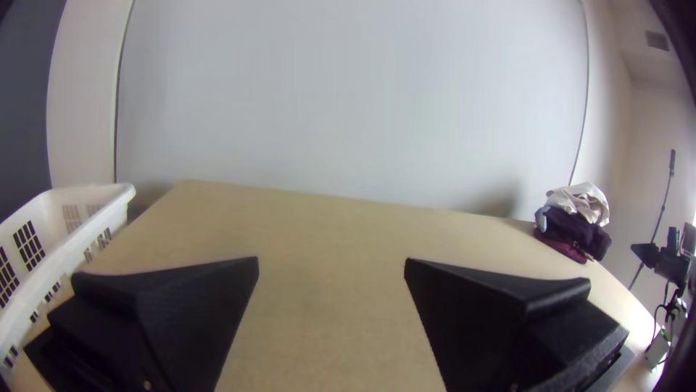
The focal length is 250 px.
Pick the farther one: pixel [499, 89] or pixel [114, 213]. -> pixel [499, 89]
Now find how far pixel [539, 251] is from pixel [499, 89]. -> 50.6 centimeters
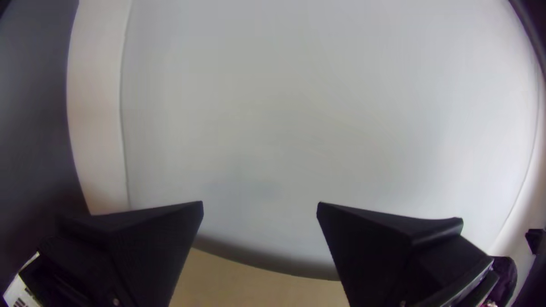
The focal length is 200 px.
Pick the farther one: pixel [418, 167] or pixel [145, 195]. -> pixel [145, 195]
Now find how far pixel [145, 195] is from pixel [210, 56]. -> 49.5 centimeters
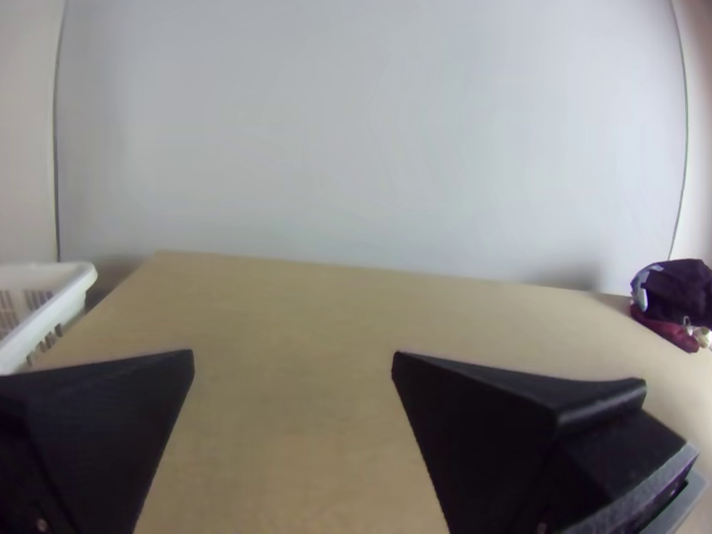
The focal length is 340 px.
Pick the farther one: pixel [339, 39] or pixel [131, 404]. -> pixel [339, 39]
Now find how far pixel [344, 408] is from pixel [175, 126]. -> 57.7 centimeters
